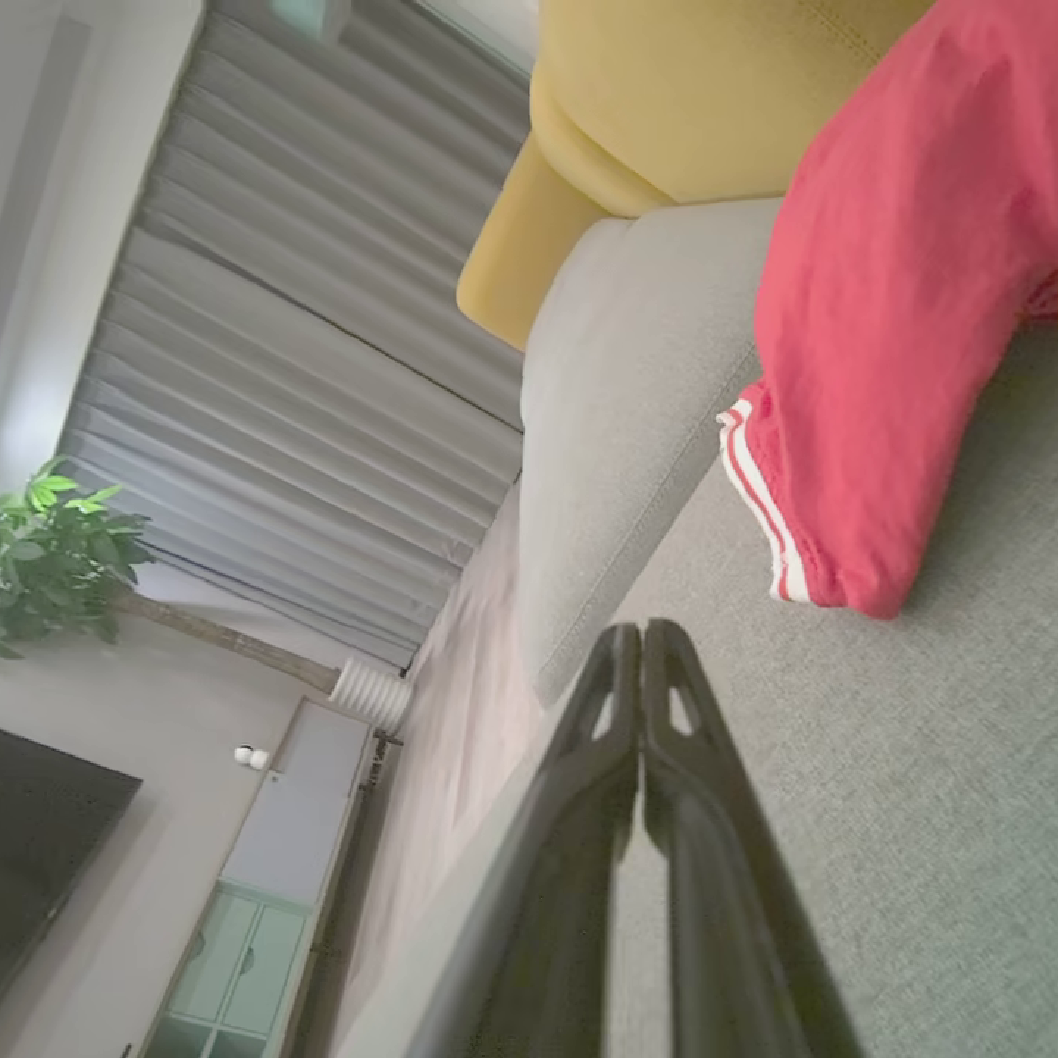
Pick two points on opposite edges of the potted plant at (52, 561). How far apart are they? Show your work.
Physical size ~ 80.6 cm
Edge pixels: (7, 659), (87, 489)
Size in pixels = sqrt((87 - 7)**2 + (659 - 489)**2) = 188 px
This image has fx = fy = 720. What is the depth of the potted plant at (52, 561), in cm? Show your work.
Distance = focal length * physical size / size in pixels = 720 * 80.6 / 188 = 308.7 cm
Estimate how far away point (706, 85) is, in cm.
66.3
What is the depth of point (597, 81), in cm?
97.3
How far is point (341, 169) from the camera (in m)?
3.371
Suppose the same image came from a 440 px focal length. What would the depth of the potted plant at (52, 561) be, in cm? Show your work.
Distance = focal length * physical size / size in pixels = 440 * 80.6 / 188 = 188.6 cm
